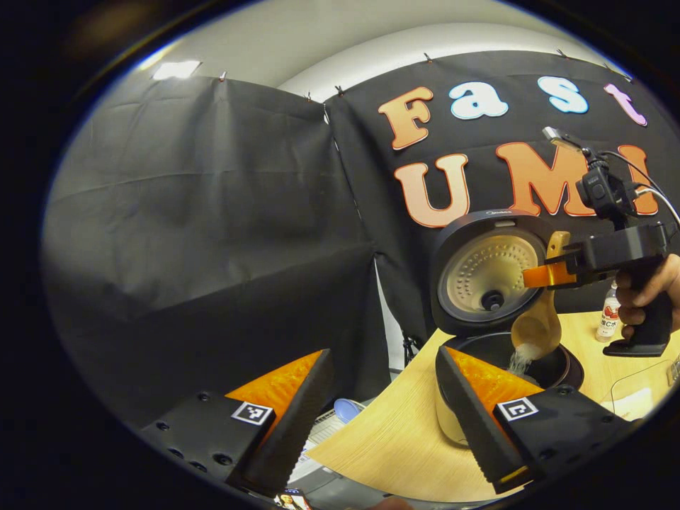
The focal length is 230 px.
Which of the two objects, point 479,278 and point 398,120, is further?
point 398,120

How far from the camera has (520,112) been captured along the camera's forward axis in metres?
0.45

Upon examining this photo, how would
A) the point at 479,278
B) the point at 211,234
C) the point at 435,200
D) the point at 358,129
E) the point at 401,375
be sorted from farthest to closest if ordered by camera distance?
the point at 358,129 → the point at 435,200 → the point at 211,234 → the point at 401,375 → the point at 479,278

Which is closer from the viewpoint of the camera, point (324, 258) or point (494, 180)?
point (494, 180)

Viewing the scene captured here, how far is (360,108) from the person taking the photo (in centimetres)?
97.2

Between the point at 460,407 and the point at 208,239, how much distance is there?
683 millimetres

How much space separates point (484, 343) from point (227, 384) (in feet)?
2.40

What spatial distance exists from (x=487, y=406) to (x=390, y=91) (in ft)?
4.13

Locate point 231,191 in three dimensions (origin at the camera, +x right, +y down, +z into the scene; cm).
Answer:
(-35.7, -22.8, 64.7)

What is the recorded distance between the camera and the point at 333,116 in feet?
3.58

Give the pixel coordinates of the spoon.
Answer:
[538, 327]

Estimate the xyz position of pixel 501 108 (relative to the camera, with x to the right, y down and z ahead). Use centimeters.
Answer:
(55.1, -63.0, 49.7)

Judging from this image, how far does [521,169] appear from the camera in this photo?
515 mm

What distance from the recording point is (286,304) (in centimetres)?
73.8

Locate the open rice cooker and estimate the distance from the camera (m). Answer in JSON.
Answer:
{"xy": [490, 283], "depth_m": 0.314}

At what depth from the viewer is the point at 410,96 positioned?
75.3cm

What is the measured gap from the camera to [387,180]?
0.97 m

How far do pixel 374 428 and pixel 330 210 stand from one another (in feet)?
2.92

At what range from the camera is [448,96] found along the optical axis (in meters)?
0.64

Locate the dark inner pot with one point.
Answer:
(547, 362)
